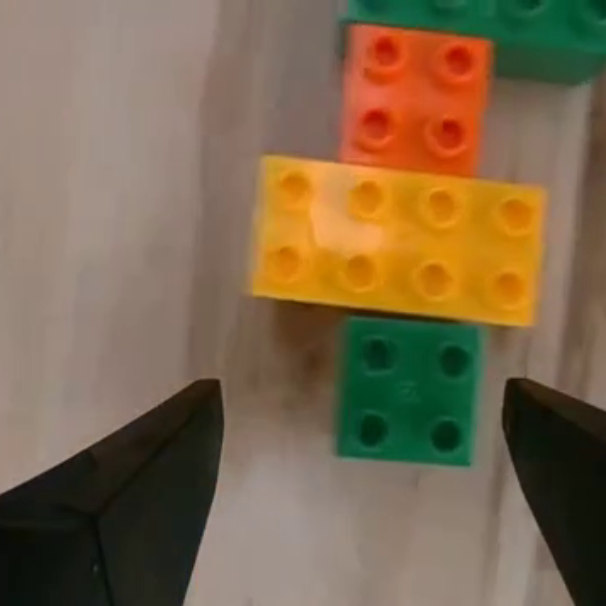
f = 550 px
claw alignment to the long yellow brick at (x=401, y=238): 0.8 centimetres to the right, 2.7 centimetres up
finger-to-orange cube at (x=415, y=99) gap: 6.6 centimetres
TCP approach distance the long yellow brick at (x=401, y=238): 2.3 centimetres
